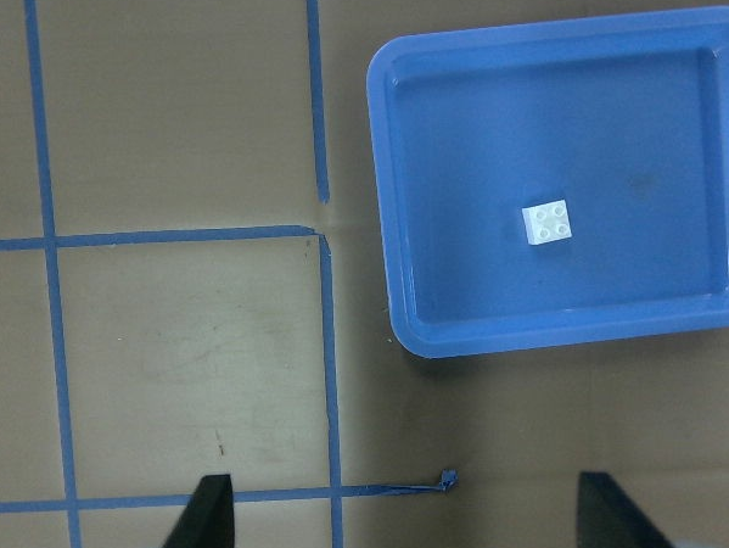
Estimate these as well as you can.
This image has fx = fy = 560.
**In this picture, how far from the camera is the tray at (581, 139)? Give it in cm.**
50 centimeters.

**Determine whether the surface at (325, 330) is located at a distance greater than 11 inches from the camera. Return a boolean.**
True

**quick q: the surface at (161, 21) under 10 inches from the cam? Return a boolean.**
False

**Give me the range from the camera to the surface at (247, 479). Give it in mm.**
515 millimeters.

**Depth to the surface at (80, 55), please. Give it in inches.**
19 inches.

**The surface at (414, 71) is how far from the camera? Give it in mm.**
486 millimeters.

